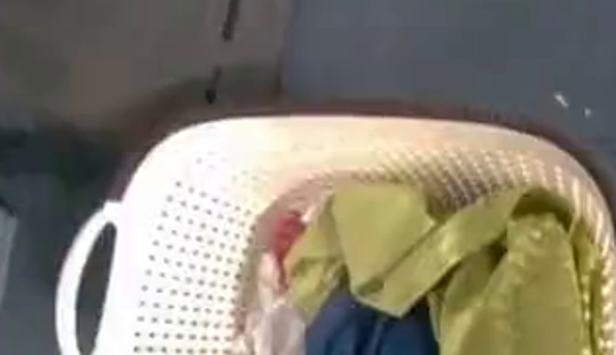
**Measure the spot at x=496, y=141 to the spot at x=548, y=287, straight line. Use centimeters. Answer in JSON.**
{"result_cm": 11.0}

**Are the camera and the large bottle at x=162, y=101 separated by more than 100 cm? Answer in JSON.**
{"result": null}

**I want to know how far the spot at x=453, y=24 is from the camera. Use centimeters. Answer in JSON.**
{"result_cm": 64.5}

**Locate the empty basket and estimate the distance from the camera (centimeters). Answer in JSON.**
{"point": null, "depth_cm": null}

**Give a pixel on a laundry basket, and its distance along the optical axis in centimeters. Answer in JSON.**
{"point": [178, 223], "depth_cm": 54.9}

